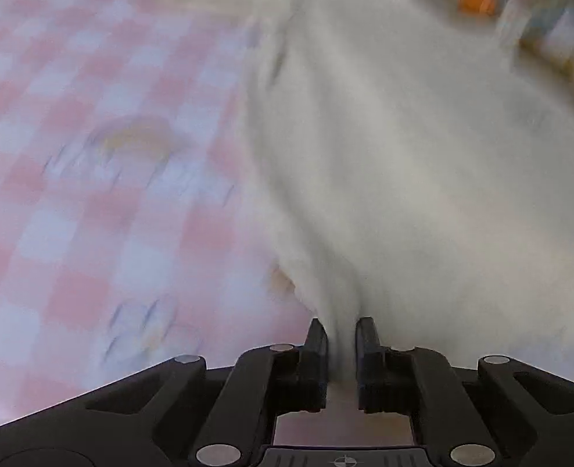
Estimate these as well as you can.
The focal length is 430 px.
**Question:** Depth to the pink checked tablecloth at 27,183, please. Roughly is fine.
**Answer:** 19 centimeters

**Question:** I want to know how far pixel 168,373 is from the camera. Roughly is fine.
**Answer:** 9 centimeters

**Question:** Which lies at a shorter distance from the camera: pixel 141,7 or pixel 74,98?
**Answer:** pixel 74,98

